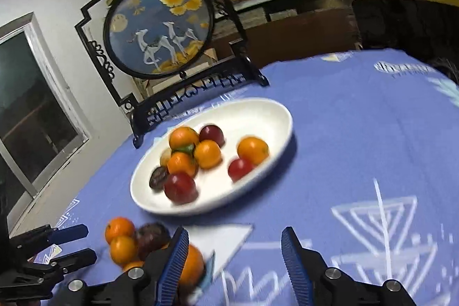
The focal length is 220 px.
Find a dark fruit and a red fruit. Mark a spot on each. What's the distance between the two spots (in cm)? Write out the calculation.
Dark fruit: pixel (210, 132), depth ~ 31.7 cm
Red fruit: pixel (239, 167), depth ~ 23.8 cm
Offset across the image ~ 7.1 cm
Depth offset = 31.7 - 23.8 = 7.9 cm
Straight-line distance = sqrt(offset across the image**2 + depth offset**2) = sqrt(7.1**2 + 7.9**2) = 10.6 cm
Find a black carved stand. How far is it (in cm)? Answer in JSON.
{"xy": [235, 69], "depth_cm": 55.4}
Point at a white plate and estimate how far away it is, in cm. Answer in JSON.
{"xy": [264, 118], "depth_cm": 33.4}
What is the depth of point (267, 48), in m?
1.093
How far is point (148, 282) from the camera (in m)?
0.074
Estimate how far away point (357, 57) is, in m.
0.469
